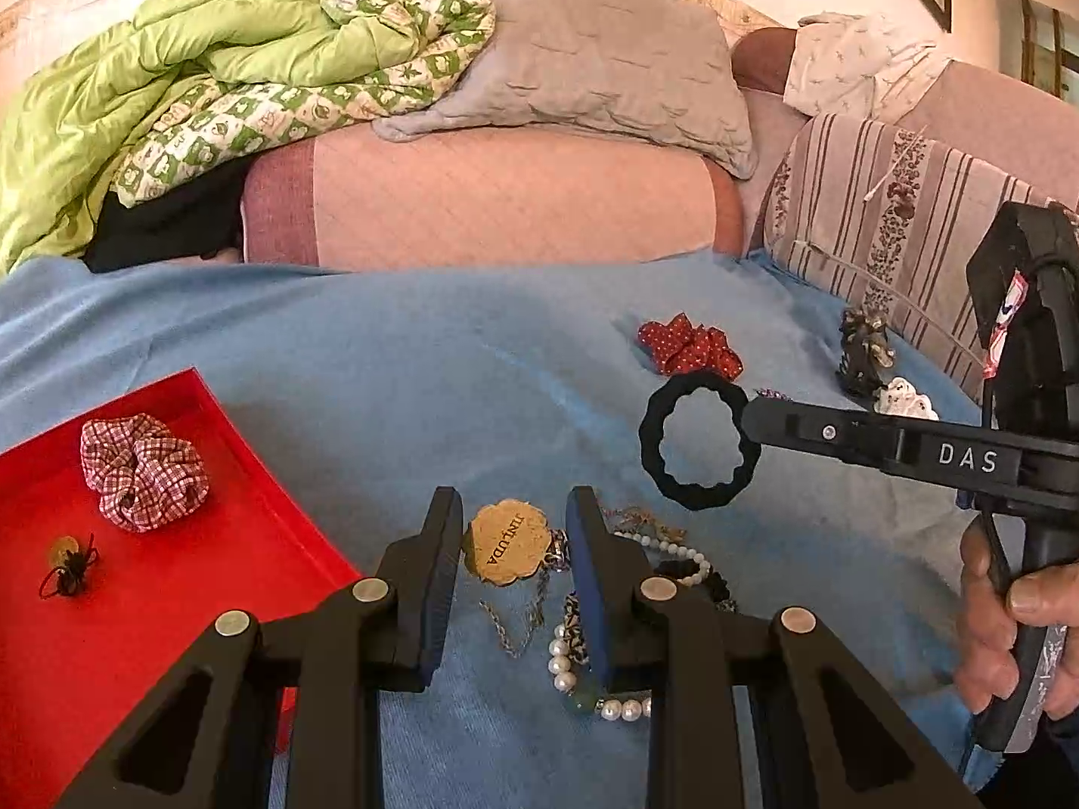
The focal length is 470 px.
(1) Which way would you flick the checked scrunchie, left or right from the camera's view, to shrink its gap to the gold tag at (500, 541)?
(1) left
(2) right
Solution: 2
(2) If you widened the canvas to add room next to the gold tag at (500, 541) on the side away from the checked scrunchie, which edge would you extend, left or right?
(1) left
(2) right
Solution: 2
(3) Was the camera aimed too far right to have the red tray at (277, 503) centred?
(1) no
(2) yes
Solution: 2
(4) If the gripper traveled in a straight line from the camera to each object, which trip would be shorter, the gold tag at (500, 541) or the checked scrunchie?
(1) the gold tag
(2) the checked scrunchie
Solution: 1
